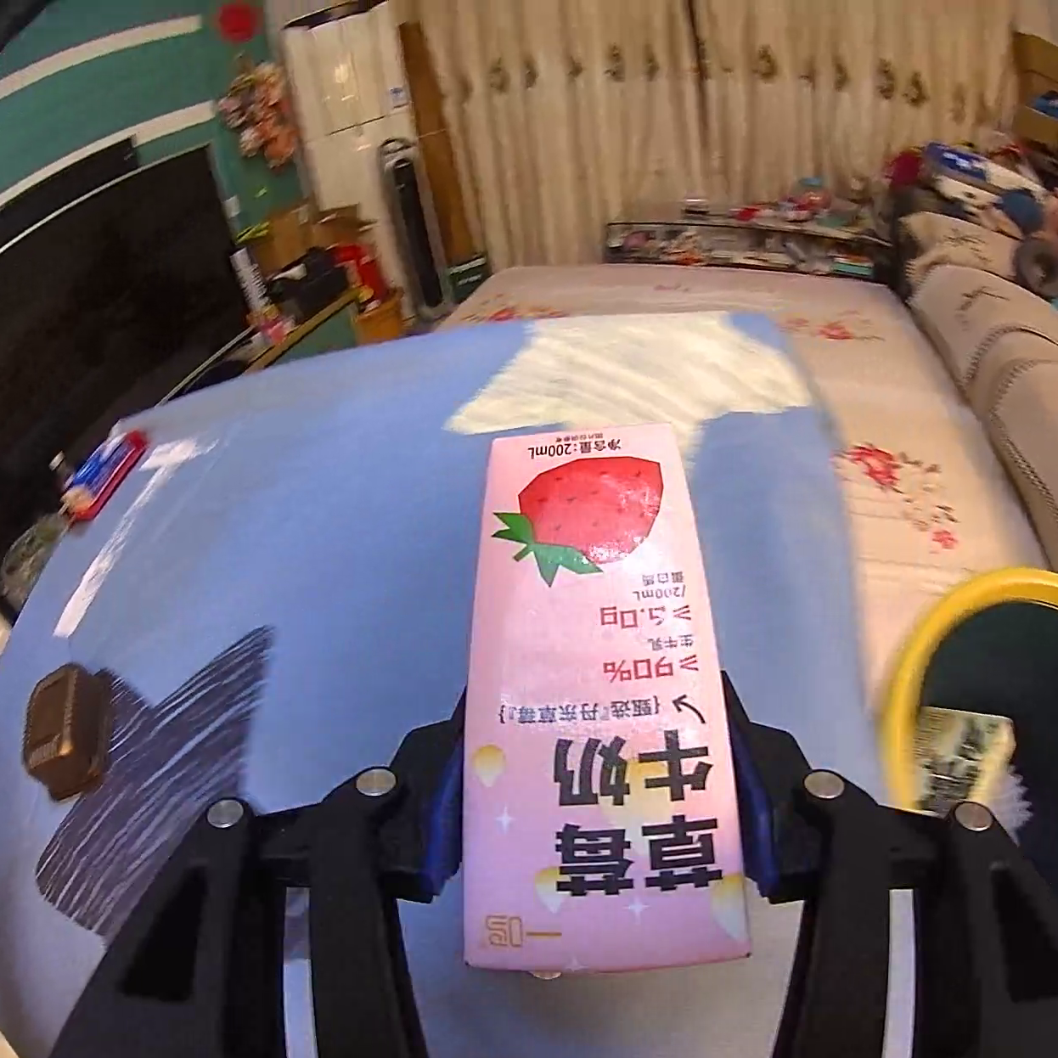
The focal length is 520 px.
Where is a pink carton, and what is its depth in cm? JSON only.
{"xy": [604, 680], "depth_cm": 9.0}
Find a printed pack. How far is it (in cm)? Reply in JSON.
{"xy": [964, 762], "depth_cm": 25.9}
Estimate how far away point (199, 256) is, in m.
1.251
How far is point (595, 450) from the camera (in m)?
0.119
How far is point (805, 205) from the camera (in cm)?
188.5
